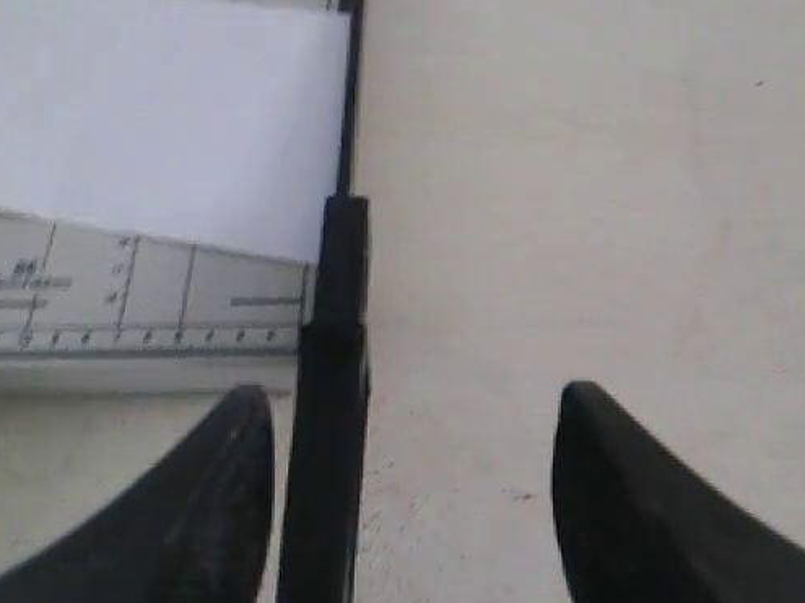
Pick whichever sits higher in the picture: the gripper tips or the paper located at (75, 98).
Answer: the paper located at (75, 98)
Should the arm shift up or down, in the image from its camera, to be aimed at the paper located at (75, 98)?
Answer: up
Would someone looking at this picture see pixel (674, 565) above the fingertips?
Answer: nope
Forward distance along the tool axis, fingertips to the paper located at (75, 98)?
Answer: roughly 0.203 m
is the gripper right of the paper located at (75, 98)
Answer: yep
